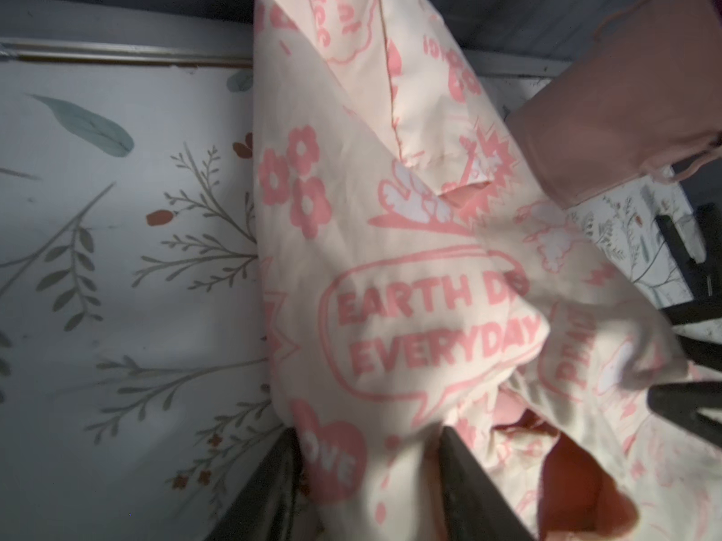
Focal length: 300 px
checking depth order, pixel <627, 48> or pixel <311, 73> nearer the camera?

pixel <311, 73>

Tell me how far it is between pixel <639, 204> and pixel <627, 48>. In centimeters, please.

25.4

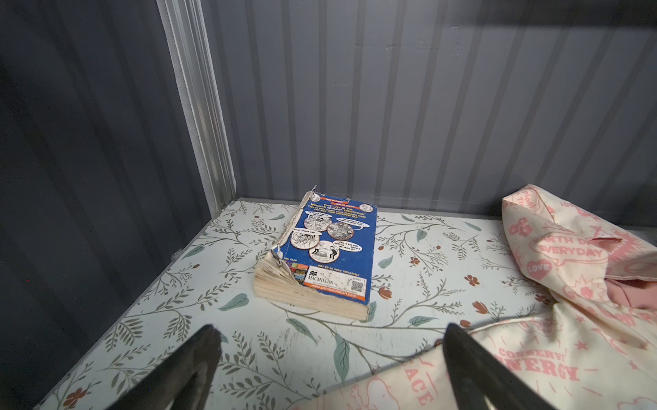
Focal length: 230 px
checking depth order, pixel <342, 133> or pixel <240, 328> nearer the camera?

pixel <240, 328>

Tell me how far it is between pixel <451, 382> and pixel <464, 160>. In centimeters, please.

40.8

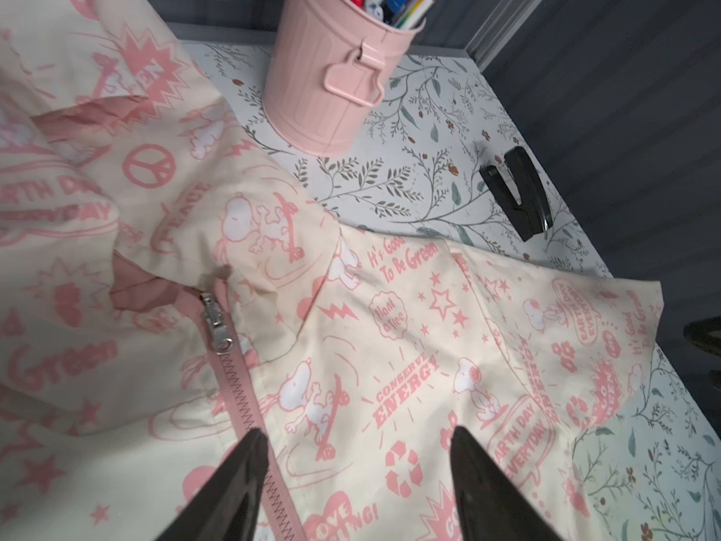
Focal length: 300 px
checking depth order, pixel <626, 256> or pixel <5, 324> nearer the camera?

pixel <5, 324>

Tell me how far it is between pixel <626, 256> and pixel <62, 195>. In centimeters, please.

67.3

